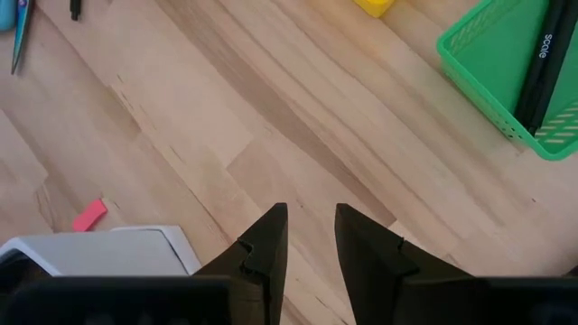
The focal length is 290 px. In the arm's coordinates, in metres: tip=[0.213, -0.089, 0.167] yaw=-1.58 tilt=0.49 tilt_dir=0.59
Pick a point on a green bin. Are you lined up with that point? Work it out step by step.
Green bin: at (486, 45)
Spot straight below the gripper: (349, 190)
Offset right in the image: about 0.115 m
Offset up in the image: about 0.125 m
Image right, in the arm's axes = (cos(yaw), sin(yaw)) = (cos(-1.58), sin(-1.58)) = (-0.009, -1.000)
Image up, in the arm's axes = (-sin(yaw), cos(yaw)) = (1.000, -0.009)
Move = offset right * image right + offset up * image up = 0.115 * (-0.009, -1.000) + 0.125 * (1.000, -0.009) = (0.124, -0.116) m
New position = tip + move = (0.213, -0.089) + (0.124, -0.116) = (0.337, -0.205) m
Distance to move = sqrt(0.124^2 + (-0.116)^2) = 0.170 m
Lined up (within 0.02 m)? 0.170 >= 0.02, so no
